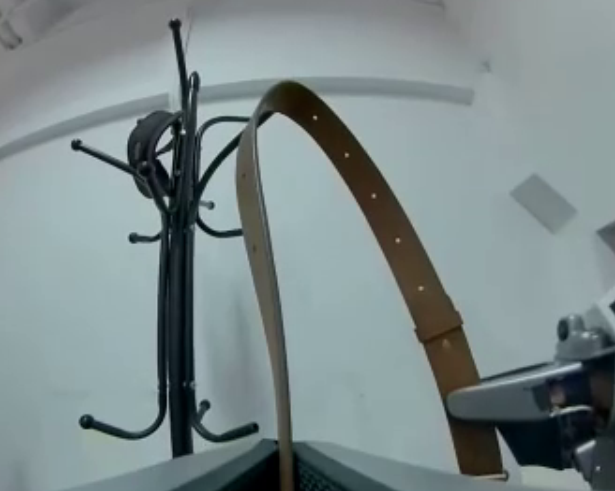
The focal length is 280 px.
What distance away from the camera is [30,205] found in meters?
0.890

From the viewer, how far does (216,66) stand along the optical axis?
3.785ft

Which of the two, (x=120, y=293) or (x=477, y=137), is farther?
(x=477, y=137)

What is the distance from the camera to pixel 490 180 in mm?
1048

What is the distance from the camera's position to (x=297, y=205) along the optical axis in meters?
0.923

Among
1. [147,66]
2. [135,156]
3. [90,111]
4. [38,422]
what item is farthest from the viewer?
[147,66]

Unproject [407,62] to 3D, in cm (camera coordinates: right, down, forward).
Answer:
(47.0, -86.8, 124.8)

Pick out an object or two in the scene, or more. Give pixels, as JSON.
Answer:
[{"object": "strap", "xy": [327, 147]}]

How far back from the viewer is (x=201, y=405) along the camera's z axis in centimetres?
43.5

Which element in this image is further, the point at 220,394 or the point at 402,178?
the point at 402,178

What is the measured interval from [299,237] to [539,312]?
0.864 m

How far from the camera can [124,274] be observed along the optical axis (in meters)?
0.786

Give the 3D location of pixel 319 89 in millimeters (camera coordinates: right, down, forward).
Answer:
(58, -667, 1178)

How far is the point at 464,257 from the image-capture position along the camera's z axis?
2.920 feet

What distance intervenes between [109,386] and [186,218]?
611 millimetres

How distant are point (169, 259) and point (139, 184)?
6.81 inches

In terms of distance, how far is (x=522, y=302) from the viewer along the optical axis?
2.753ft

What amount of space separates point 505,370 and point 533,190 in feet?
2.161
